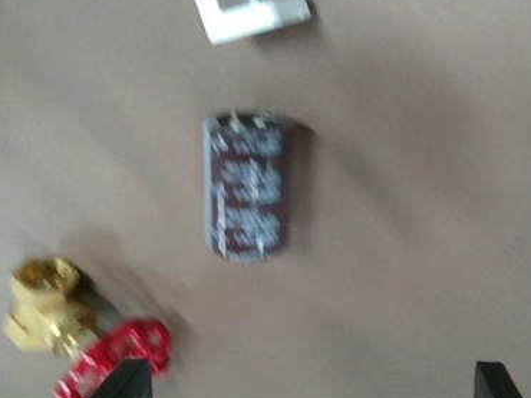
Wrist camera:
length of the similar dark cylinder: 5.1 centimetres
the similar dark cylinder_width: 2.8 centimetres
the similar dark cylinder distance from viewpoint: 18.2 centimetres
